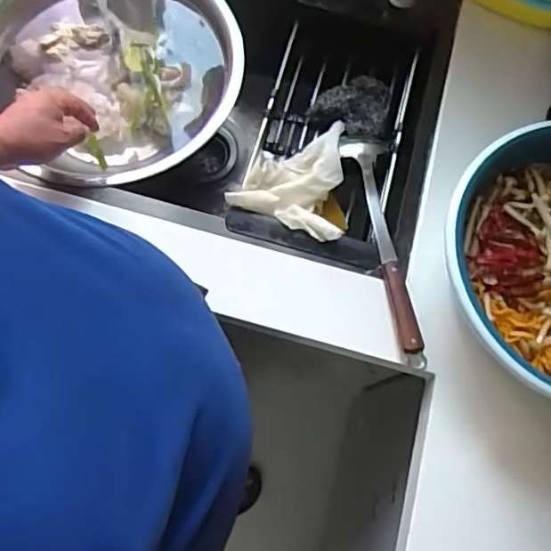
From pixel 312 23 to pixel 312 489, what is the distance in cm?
97.8

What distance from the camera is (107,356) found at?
306mm

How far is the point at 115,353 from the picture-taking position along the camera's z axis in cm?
31.2

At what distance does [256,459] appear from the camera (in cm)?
139.0

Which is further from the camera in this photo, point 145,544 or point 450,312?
point 450,312

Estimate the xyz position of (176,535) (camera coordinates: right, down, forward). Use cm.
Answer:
(-5.2, 13.7, 30.3)

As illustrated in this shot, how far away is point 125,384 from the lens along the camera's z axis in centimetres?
30.7

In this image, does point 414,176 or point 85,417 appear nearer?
point 85,417

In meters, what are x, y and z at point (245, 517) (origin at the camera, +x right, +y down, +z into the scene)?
(-0.072, 0.569, 1.359)

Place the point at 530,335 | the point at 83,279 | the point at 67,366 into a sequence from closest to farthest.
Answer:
the point at 67,366
the point at 83,279
the point at 530,335

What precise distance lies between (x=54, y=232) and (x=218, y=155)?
0.683m

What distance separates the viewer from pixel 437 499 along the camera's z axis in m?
0.812

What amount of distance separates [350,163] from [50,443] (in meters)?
0.612

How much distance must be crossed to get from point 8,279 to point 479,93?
79.3 cm

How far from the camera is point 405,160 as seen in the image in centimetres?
75.8

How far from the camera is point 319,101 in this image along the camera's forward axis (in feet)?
2.613

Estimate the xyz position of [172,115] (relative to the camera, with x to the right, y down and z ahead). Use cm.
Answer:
(-14.4, -22.4, 77.9)

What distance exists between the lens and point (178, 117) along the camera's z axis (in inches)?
30.80

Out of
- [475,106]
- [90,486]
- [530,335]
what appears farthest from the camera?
[475,106]

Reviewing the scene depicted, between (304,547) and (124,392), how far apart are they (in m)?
1.122

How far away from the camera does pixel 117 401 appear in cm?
29.5

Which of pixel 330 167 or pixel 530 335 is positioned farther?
pixel 330 167

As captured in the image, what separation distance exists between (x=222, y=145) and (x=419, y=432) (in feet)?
1.874
